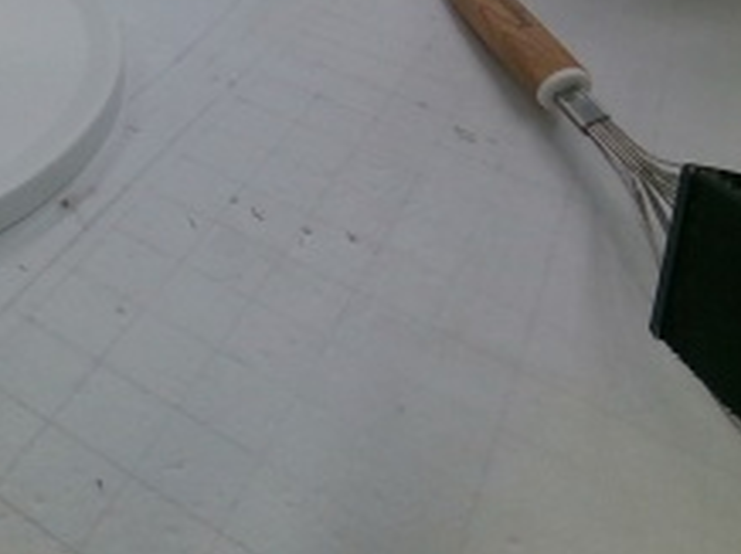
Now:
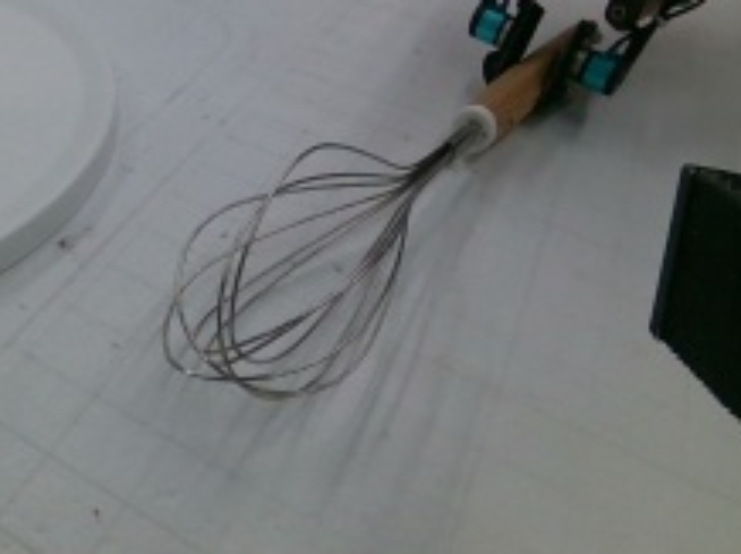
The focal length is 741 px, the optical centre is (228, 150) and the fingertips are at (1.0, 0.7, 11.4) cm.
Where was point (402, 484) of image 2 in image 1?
[419, 461]
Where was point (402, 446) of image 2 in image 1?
[418, 422]
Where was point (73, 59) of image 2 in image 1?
[77, 14]
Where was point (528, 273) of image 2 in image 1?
[548, 248]
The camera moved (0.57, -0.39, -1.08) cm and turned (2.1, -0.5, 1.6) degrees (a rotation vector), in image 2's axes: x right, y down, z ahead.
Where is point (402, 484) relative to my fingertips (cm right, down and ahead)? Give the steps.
Same point in image 1: (419, 461)
Lens distortion: small
With the camera's turn undone = (419, 461) rotated by (-2.1, 0.5, -1.6) degrees = (438, 489)
Disparity in x = 438 - 402 = 36 px
Pixels from centre = 438 - 228 = 210 px
Depth = (focal length * move right - pixels from centre * move ahead) / disparity = (741 * 0.57 - 210 * (-1.08)) / 36 = (422.37 - (-226.8)) / 36 = 649.17 / 36 = 18.0 cm
Right of the camera = (x - centre x) * depth / focal length = (402 - 228) * 18.0 / 741 = 4.2 cm
Down from the camera = (y - centre y) * depth / focal length = (484 - 150) * 18.0 / 741 = 8.1 cm
Offset = (right, down, depth) - fingertips = (4.2, 8.1, 18.0) - (1.0, 0.7, 11.4) = (3.2, 7.4, 6.6) cm
Between the fingers? no
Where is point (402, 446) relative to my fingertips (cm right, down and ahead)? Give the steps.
Same point in image 1: (418, 422)
Lens distortion: small
With the camera's turn undone = (418, 422) rotated by (-2.1, 0.5, -1.6) degrees = (436, 448)
Disparity in x = 436 - 402 = 34 px
Pixels from centre = 436 - 228 = 208 px
Depth = (focal length * move right - pixels from centre * move ahead) / disparity = (741 * 0.57 - 208 * (-1.08)) / 34 = (422.37 - (-224.64)) / 34 = 647.01 / 34 = 19.0 cm
Right of the camera = (x - centre x) * depth / focal length = (402 - 228) * 19.0 / 741 = 4.5 cm
Down from the camera = (y - centre y) * depth / focal length = (446 - 150) * 19.0 / 741 = 7.6 cm
Offset = (right, down, depth) - fingertips = (4.5, 7.6, 19.0) - (1.0, 0.7, 11.4) = (3.5, 6.9, 7.6) cm
Between the fingers? no
